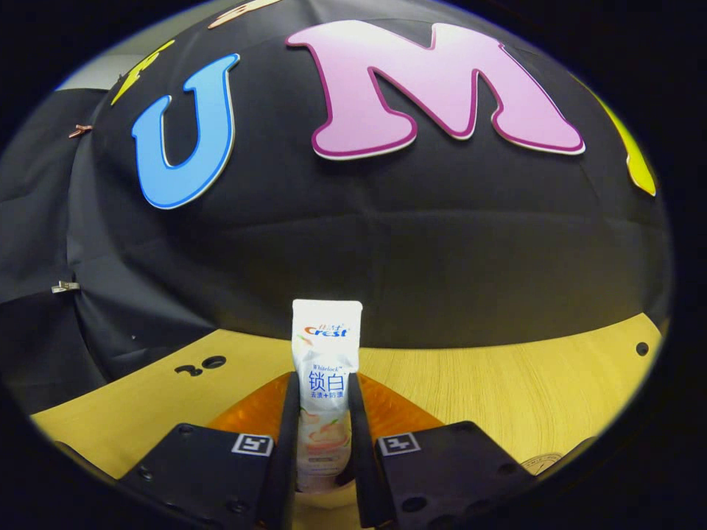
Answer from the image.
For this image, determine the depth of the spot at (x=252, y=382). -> 30.8 centimetres
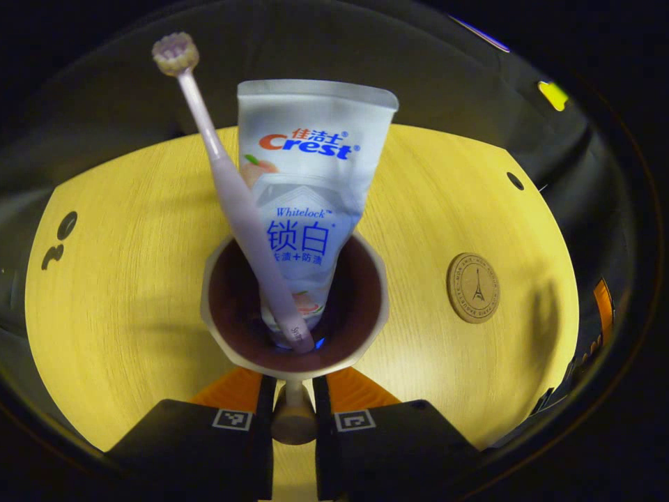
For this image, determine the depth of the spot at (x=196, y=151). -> 22.3 centimetres
